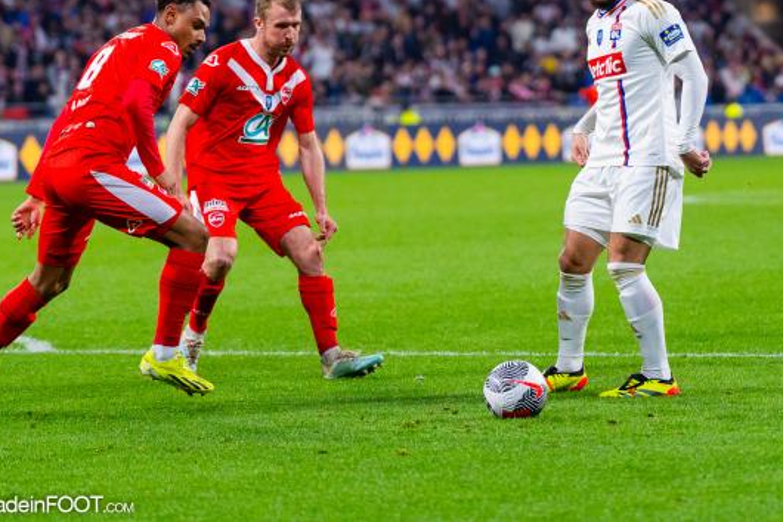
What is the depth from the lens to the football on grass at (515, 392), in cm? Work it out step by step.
Edges: (482, 389), (548, 389)
Real size parallel to the image plane ≈ 28.5 cm
Apparent size = 548 − 482 = 66 px
Focal length ≈ 3690 px
Depth = focal length × real size ÷ apparent size = 3690 × 28.5 ÷ 66 = 1593.4 cm
